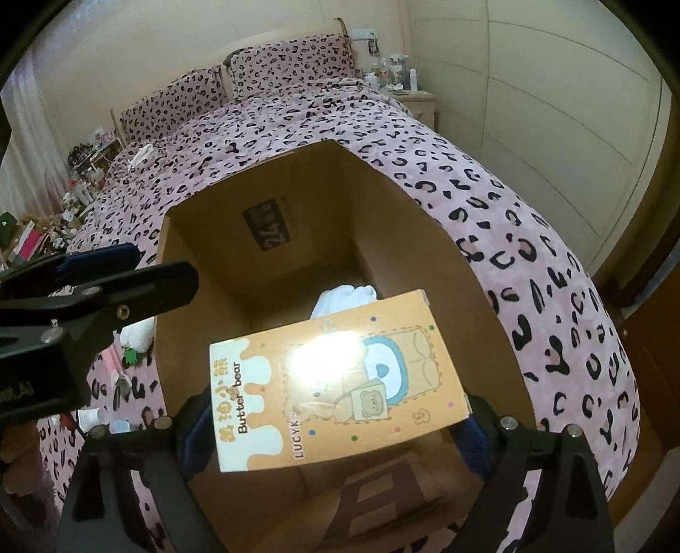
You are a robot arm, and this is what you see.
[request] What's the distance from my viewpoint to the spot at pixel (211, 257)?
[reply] 20.9cm
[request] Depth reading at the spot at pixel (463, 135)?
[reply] 110.7cm
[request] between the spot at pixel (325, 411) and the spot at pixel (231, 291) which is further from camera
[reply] the spot at pixel (231, 291)
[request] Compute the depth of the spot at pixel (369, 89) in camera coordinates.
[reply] 96.8cm
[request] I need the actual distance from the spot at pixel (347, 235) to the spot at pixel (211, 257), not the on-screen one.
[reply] 13.0cm
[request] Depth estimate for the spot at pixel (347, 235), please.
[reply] 25.0cm
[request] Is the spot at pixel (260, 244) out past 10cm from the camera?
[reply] yes
